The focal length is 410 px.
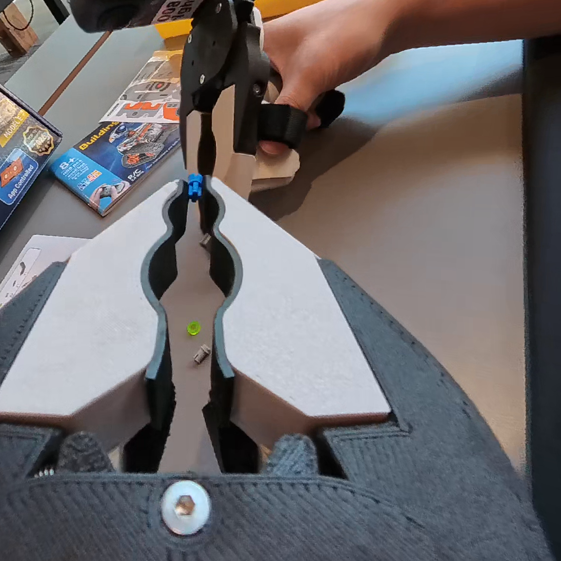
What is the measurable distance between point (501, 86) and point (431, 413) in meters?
0.298

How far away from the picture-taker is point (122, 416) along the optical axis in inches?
2.73

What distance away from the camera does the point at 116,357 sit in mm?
71

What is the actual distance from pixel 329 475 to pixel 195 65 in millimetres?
262

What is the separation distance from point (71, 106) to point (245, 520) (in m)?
0.536

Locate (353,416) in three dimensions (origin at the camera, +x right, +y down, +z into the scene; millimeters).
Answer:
(10, 20, 71)

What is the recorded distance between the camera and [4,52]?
2662 mm

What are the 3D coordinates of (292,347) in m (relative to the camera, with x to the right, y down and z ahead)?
(0.001, 0.011, 0.079)

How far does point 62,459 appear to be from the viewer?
0.058 m

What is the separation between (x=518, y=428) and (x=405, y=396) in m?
0.151

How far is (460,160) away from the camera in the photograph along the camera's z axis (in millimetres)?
275

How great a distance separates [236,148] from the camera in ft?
0.747

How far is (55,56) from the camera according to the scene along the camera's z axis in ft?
1.837

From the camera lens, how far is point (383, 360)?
80 mm

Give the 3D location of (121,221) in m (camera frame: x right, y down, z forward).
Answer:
(-0.043, -0.016, 0.102)

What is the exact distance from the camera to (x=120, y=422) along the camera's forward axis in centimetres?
7.0
